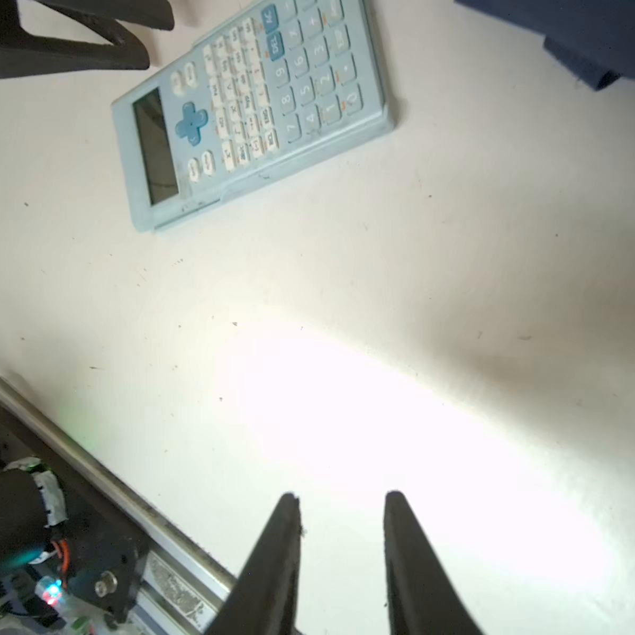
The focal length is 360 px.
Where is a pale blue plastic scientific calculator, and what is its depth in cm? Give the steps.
Position in the image: (269, 100)
Edge pixels: (214, 30), (276, 179)
Apparent size = √((276 − 214)² + (179 − 30)²) = 161 px
True size ≈ 8.0 cm
Depth = focal length × true size ÷ apparent size = 360 × 8.0 ÷ 161 = 17.9 cm
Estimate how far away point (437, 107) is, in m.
0.157
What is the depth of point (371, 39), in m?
0.156
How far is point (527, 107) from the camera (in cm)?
14.5
